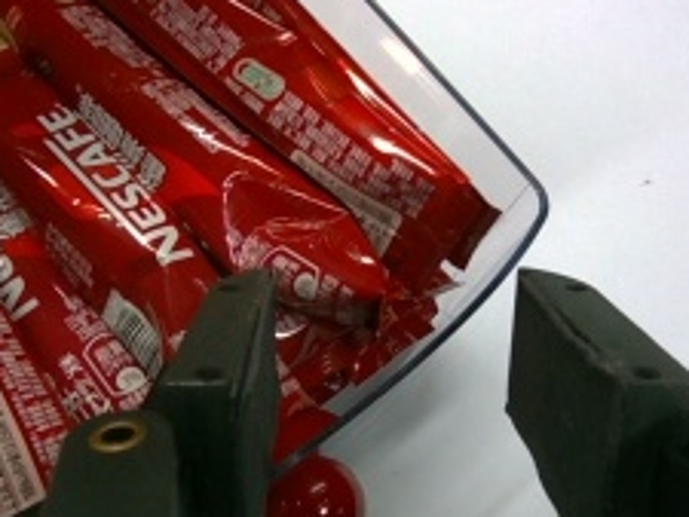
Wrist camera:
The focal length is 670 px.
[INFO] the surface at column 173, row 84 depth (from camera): 13.2 cm
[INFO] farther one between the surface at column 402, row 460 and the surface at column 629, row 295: The surface at column 629, row 295
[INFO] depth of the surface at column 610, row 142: 21.4 cm
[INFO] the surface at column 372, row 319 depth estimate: 12.0 cm
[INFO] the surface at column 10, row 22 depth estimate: 13.7 cm
